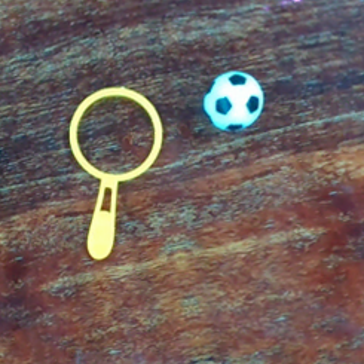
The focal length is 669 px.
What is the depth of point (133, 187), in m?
0.425
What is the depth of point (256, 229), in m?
0.422
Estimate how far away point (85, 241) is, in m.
0.426
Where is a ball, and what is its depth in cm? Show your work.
Pixel: (235, 100)
Edge pixels: (218, 126), (250, 76)
Size in pixels = sqrt((250 - 218)^2 + (126 - 76)^2) = 59 px
True size ≈ 3.3 cm
Depth = focal length * true size / size in pixels = 669 * 3.3 / 59 = 37.4 cm
